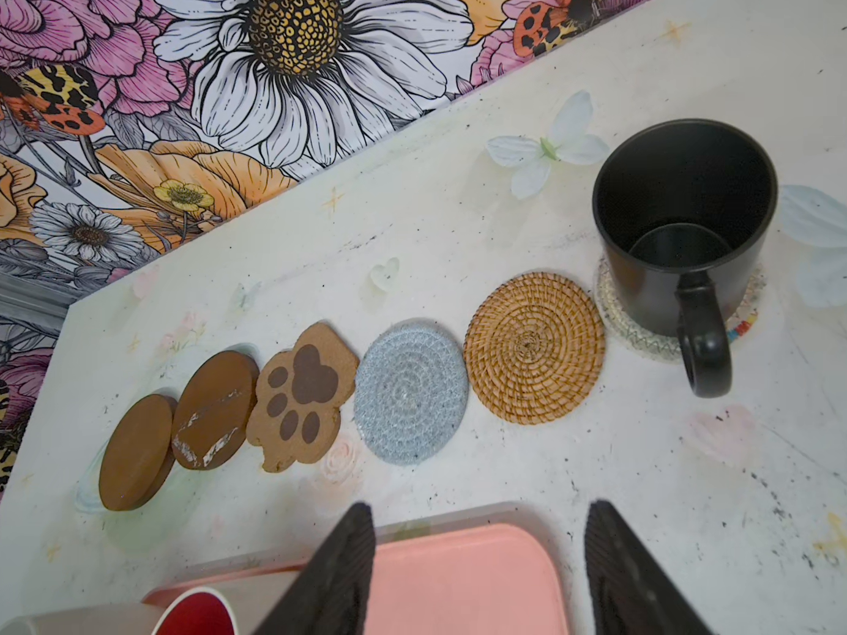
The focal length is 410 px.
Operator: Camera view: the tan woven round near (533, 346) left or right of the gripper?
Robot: right
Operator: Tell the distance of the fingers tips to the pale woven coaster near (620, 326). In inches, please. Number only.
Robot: 8
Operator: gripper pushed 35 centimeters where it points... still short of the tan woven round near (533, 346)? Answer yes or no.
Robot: No.
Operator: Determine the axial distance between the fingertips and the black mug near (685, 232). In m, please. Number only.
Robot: 0.20
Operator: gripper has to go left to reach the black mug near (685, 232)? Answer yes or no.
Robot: No.
